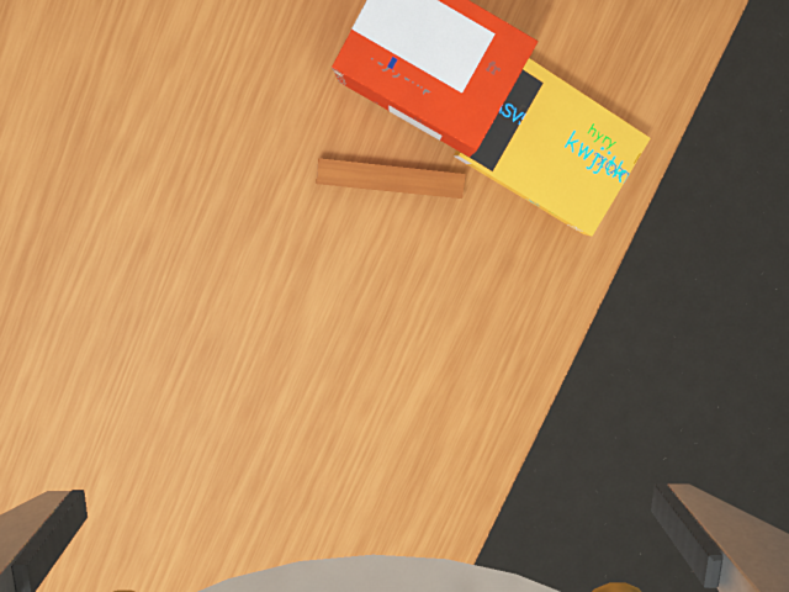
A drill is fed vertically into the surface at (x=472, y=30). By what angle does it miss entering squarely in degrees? 10°.
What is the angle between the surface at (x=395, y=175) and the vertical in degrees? 90°.
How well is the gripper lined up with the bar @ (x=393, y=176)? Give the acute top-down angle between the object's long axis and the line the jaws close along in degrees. 6°.
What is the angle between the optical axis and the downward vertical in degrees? 14°.
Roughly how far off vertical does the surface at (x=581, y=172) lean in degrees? 90°.
